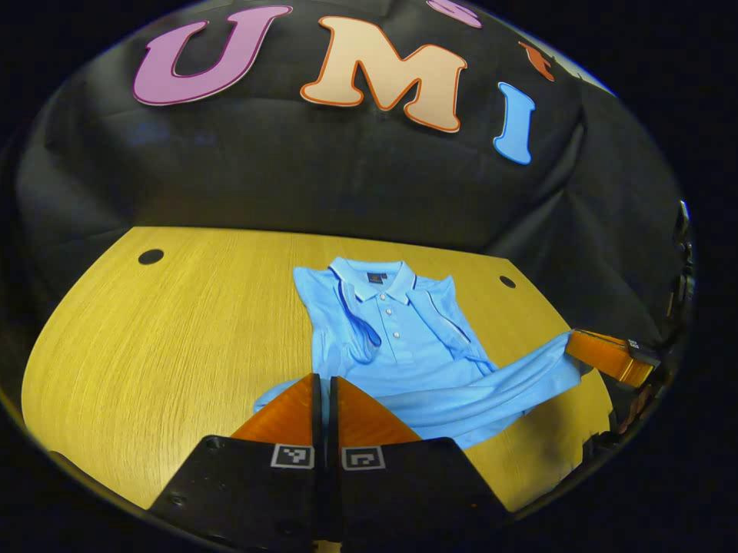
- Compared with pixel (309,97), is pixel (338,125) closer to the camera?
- no
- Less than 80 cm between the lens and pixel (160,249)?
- yes
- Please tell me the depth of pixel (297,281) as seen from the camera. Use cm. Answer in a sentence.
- I'd say 36.3 cm.
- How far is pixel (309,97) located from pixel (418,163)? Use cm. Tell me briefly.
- Around 26.6 cm, point to point.
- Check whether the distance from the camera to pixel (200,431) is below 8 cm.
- no
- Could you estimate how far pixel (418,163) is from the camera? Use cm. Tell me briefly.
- Roughly 46.3 cm.
